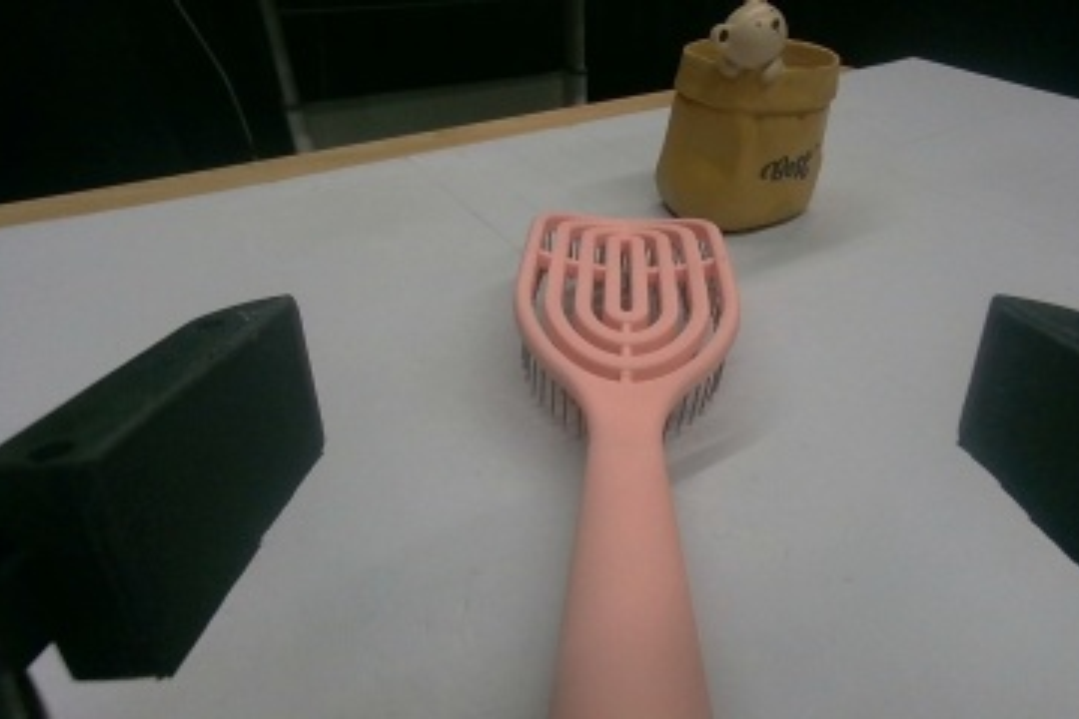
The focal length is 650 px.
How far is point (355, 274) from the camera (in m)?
0.288
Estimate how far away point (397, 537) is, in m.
0.174
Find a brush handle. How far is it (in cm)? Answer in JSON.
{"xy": [627, 669], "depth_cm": 11.2}
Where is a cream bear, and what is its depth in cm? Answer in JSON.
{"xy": [750, 37], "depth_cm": 26.8}
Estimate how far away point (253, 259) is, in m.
0.296
